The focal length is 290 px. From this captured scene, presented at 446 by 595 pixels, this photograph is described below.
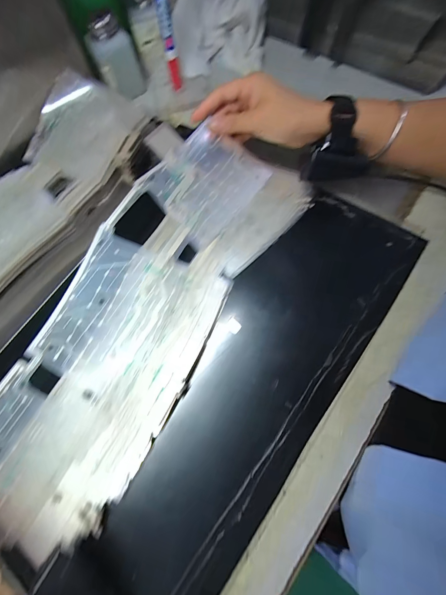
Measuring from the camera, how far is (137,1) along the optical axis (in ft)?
1.235

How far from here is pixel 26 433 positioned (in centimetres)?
25.9

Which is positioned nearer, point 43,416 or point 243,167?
point 43,416

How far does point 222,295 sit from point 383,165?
0.773ft

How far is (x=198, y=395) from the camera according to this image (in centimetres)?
29.3

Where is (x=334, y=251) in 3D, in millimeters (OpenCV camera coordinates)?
(126, -53, 339)

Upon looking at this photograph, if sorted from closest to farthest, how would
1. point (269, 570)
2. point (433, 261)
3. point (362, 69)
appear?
point (269, 570) < point (433, 261) < point (362, 69)

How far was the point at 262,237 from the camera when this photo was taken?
0.337 m

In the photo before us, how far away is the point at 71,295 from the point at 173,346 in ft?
0.370

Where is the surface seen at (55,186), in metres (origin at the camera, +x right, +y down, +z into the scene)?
(-0.218, -0.145, 0.363)

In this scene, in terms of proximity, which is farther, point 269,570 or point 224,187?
point 224,187

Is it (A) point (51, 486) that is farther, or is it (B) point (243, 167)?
(B) point (243, 167)

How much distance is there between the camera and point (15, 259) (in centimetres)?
33.5

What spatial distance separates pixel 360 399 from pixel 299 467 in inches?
3.27

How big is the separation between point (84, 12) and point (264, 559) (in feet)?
2.068

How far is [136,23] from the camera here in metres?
0.390

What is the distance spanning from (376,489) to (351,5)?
0.511 metres

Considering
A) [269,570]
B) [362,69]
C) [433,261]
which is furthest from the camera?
[362,69]

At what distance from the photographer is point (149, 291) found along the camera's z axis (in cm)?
30.4

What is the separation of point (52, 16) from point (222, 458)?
0.536 metres

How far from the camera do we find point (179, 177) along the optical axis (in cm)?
32.4

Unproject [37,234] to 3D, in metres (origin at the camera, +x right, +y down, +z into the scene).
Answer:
(-0.225, -0.077, 0.340)

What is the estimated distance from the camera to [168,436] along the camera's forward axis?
0.930ft
